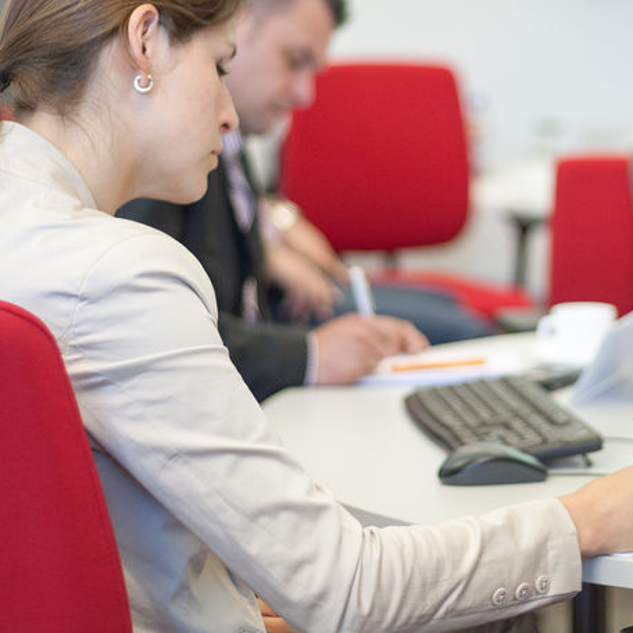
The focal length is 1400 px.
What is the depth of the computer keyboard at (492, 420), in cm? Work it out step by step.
Edge pixels: (406, 412), (597, 431)
Actual size ~ 22.2 cm
Apparent size = sqrt((597 - 406)**2 + (431 - 412)**2) = 192 px
Depth = focal length * actual size / apparent size = 1400 * 22.2 / 192 = 161.9 cm
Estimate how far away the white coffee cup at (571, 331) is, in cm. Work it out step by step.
Edge pixels: (537, 326), (612, 326)
Actual size ~ 10.9 cm
Apparent size = 612 - 537 = 75 px
Depth = focal length * actual size / apparent size = 1400 * 10.9 / 75 = 203.5 cm
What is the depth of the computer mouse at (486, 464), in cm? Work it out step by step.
Edge pixels: (437, 472), (548, 468)
Actual size ~ 11.2 cm
Apparent size = sqrt((548 - 437)**2 + (472 - 468)**2) = 111 px
Depth = focal length * actual size / apparent size = 1400 * 11.2 / 111 = 141.3 cm
